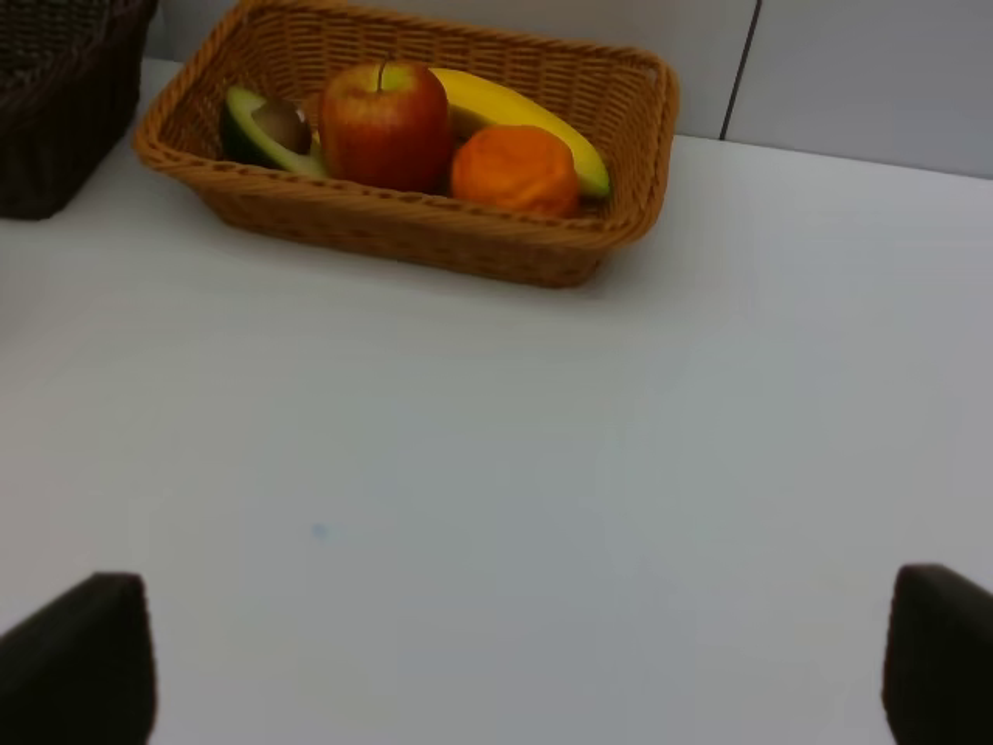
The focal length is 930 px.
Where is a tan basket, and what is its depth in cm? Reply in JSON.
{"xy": [405, 233], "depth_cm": 53.1}
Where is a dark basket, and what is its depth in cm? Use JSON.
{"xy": [62, 93], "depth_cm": 52.3}
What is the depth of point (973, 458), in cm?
48.9
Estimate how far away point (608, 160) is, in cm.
61.7
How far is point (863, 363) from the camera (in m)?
0.532
